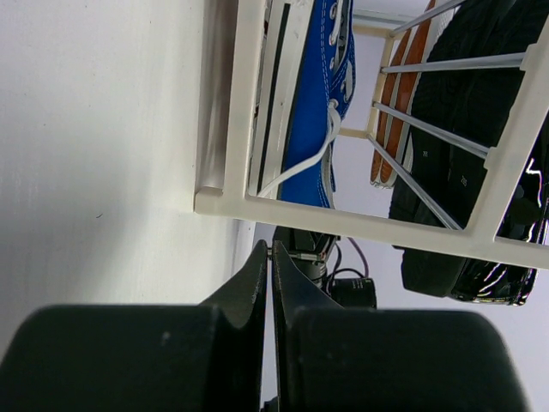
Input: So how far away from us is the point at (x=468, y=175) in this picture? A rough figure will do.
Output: approx. 11in
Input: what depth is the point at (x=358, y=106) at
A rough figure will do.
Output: approx. 30in
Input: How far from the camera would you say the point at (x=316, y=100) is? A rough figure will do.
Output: approx. 9in
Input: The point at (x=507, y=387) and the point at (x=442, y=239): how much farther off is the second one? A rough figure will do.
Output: approx. 7in
